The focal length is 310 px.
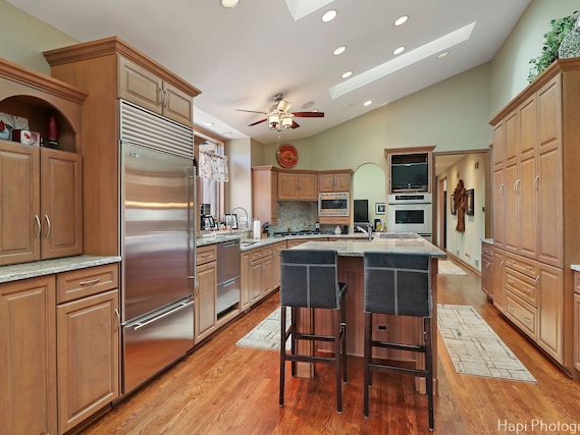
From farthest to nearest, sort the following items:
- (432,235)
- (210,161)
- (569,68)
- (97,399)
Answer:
(432,235), (210,161), (569,68), (97,399)

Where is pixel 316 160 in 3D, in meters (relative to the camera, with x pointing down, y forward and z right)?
(-1.28, 6.93, 0.59)

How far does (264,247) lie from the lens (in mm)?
4635

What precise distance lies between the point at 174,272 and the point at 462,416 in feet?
7.52

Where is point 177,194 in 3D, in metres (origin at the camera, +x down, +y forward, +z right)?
(-0.20, 2.66, -0.96)

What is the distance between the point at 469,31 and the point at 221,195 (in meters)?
4.73

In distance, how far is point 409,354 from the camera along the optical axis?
2.55 meters

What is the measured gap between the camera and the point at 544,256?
8.92ft

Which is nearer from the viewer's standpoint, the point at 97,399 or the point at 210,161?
the point at 97,399

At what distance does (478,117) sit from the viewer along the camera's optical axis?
239 inches

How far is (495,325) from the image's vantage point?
11.6 feet

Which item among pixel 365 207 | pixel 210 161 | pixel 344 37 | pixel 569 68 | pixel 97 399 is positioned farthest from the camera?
pixel 365 207

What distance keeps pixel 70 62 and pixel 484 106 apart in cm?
670

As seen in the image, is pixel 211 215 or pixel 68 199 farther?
pixel 211 215

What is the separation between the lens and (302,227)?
6737mm

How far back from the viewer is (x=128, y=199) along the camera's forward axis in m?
2.15

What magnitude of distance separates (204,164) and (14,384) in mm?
3596

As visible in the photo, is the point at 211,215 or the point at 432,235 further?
the point at 432,235

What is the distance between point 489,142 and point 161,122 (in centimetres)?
611

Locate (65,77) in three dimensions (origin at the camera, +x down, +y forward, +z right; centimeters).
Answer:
(-99, 220, -159)

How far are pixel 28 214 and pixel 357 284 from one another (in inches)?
91.9

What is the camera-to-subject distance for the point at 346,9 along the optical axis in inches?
121

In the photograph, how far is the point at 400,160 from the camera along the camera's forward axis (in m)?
6.26
